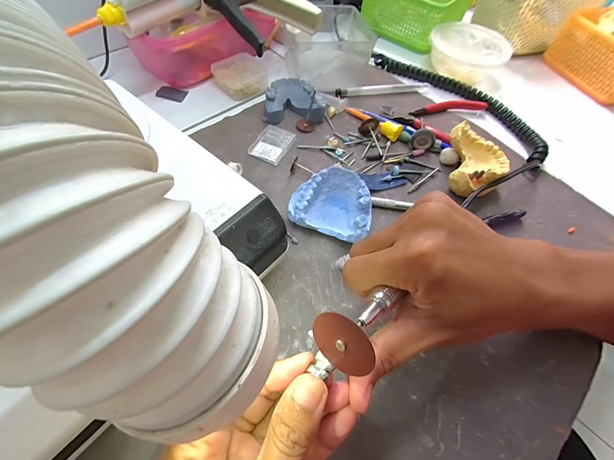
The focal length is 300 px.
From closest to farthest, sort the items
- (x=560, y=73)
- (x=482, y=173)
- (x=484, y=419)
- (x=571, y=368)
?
(x=484, y=419) < (x=571, y=368) < (x=482, y=173) < (x=560, y=73)

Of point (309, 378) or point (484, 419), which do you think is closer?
point (309, 378)

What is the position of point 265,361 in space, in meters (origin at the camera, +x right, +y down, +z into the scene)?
(-0.014, 0.044, 0.101)

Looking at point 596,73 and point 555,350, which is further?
point 596,73

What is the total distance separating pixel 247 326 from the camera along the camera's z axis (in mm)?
96

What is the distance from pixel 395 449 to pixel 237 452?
0.10m

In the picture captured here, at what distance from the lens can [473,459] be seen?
0.620 feet

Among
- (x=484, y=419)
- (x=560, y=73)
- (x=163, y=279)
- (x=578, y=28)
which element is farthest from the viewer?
(x=560, y=73)

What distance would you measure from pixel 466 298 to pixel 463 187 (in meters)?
0.16

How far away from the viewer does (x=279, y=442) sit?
0.419ft

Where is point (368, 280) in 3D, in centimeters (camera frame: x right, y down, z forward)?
(3.4, 2.8, 16.9)

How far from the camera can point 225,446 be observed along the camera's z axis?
0.15 m

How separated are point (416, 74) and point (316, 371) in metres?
0.41

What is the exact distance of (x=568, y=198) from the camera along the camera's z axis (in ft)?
1.04

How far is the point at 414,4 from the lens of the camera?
41.6 cm

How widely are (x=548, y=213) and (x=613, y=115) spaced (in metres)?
0.25

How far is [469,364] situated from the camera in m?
0.22

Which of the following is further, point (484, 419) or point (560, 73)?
point (560, 73)

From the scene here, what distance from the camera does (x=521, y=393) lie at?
211 mm

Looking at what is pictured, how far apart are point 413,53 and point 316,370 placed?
0.47 metres

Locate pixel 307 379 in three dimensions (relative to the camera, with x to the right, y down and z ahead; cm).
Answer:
(0.0, 6.9, 13.9)

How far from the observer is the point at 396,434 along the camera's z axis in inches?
7.60

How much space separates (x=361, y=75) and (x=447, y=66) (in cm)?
12.4
